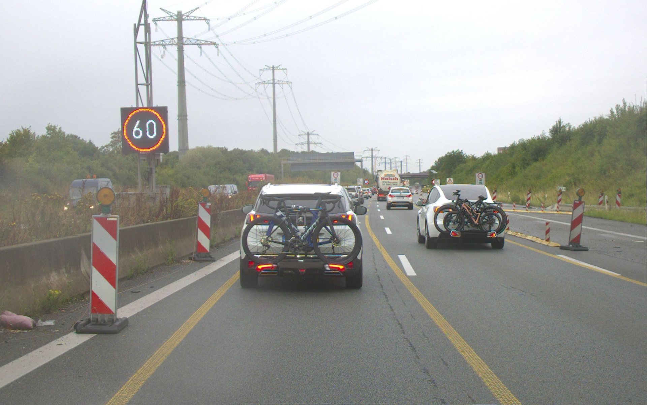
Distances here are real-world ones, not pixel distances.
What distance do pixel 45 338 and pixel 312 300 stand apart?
4.84m

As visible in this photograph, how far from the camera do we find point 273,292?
16.2 m

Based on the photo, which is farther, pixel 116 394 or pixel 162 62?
pixel 162 62

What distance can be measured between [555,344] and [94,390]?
191 inches

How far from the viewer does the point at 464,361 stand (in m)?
10.1

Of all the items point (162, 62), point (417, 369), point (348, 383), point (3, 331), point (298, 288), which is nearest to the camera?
point (348, 383)

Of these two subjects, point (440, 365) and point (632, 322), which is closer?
point (440, 365)

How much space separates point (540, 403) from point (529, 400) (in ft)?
0.84

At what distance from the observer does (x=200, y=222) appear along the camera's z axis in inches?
1036

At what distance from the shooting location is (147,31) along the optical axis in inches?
1100

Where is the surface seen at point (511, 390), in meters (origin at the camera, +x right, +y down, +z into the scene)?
(1.43, 1.43, 8.68)

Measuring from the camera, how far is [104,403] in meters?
8.04

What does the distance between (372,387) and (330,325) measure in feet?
13.6

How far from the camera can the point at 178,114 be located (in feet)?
91.1

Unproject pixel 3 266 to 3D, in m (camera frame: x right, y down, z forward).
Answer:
(-3.39, 0.72, 12.30)

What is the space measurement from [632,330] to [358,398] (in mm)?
4723

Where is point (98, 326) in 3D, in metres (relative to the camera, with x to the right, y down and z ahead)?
(-2.32, 1.32, 12.03)

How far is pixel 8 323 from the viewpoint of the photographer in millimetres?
11976

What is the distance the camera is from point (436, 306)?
48.3 ft

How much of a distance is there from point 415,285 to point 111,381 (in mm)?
9603

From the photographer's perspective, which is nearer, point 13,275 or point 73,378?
point 73,378

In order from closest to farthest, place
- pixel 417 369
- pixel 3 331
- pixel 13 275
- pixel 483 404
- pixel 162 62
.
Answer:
pixel 483 404, pixel 417 369, pixel 3 331, pixel 13 275, pixel 162 62

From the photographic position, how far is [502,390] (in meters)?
8.70
